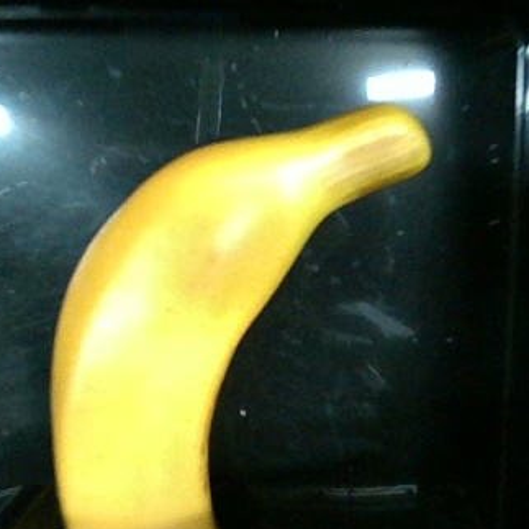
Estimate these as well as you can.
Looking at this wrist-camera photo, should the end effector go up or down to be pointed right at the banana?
up
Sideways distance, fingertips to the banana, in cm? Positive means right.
-0.9
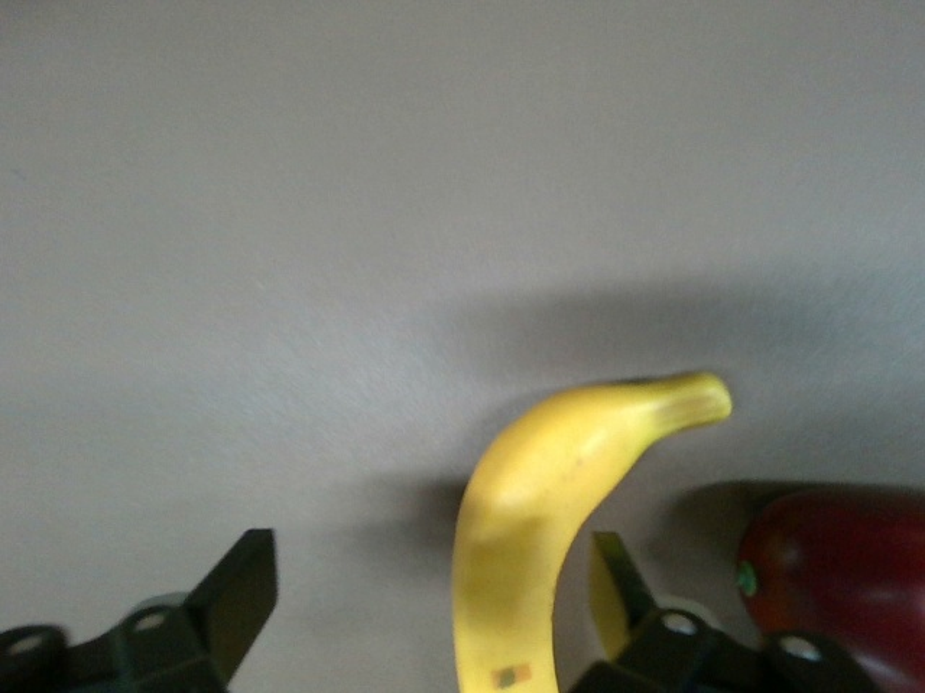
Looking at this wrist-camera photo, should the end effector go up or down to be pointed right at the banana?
up
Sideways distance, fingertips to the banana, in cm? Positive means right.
+3.6
